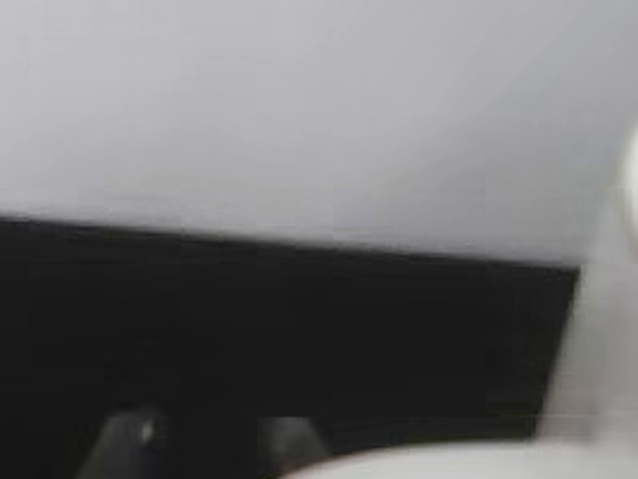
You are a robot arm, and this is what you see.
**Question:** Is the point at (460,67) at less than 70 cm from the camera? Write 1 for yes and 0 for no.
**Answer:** 1

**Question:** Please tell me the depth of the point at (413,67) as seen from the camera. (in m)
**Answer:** Roughly 0.384 m

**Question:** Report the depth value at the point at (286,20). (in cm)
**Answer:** Roughly 37.2 cm

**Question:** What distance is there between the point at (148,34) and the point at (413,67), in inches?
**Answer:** Roughly 3.4 in

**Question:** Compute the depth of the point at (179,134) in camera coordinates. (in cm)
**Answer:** Roughly 39.5 cm

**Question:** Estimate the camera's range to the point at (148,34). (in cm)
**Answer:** Roughly 37.3 cm

